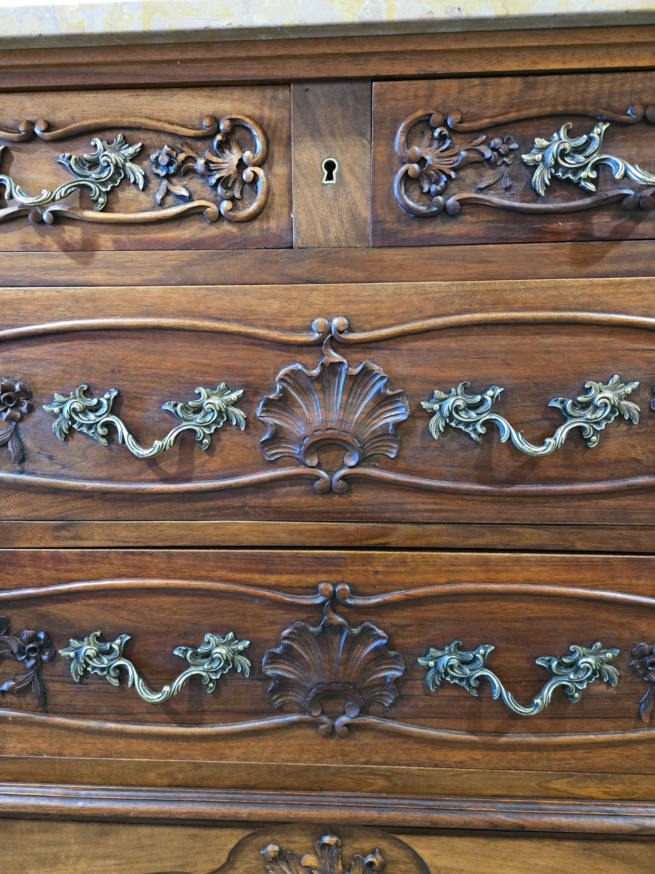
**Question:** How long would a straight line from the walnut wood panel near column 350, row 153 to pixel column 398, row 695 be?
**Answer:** approx. 46 cm

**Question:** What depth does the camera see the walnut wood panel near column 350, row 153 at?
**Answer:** approx. 60 cm

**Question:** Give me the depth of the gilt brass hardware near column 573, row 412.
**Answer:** approx. 60 cm

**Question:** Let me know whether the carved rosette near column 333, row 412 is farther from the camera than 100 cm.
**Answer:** no

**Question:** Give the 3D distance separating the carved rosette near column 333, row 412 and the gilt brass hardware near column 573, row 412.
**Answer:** approx. 20 cm

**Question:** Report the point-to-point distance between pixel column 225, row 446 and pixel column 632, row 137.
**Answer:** approx. 41 cm

